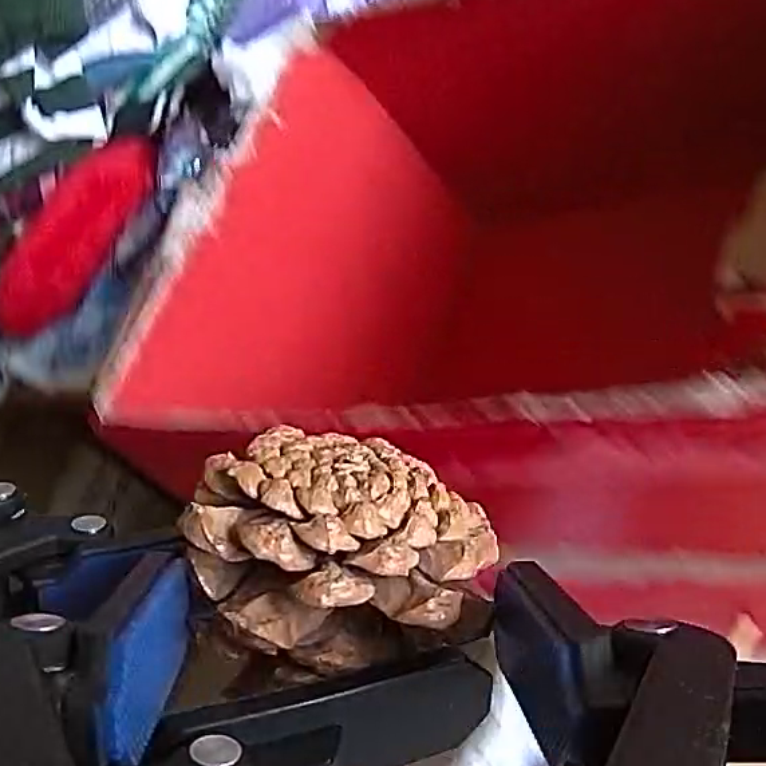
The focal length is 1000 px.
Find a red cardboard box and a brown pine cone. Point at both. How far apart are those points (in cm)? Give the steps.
Red cardboard box: at (460, 245), depth ≈ 42.9 cm
Brown pine cone: at (332, 553), depth ≈ 12.4 cm
Gap in the image plane ≈ 8.2 cm
Depth gap = 42.9 - 12.4 = 30.5 cm
Straight-line distance = sqrt(gap in the image plane^2 + depth gap^2) = sqrt(8.2^2 + 30.5^2) = 31.6 cm
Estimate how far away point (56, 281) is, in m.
0.68
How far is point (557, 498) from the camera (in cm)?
21.2
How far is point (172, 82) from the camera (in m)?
0.76
